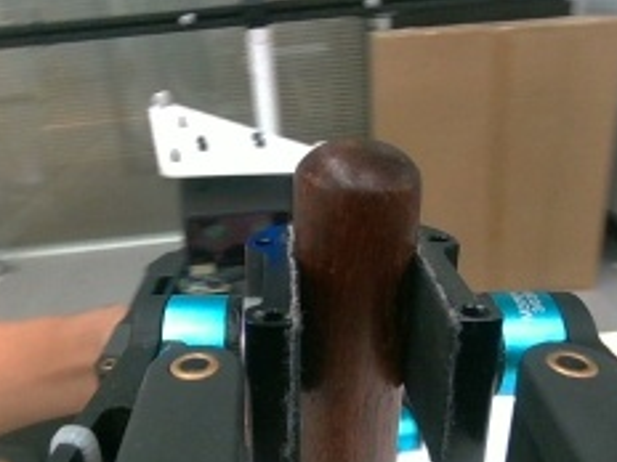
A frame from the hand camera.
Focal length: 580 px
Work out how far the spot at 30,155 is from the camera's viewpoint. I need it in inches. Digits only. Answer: 103.3
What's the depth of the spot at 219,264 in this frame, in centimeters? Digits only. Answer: 23.4
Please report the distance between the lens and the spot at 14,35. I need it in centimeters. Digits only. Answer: 103.9
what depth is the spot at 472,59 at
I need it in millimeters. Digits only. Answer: 1798
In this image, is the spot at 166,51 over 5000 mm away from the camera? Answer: no
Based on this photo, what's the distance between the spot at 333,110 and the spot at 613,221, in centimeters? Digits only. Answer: 128.6
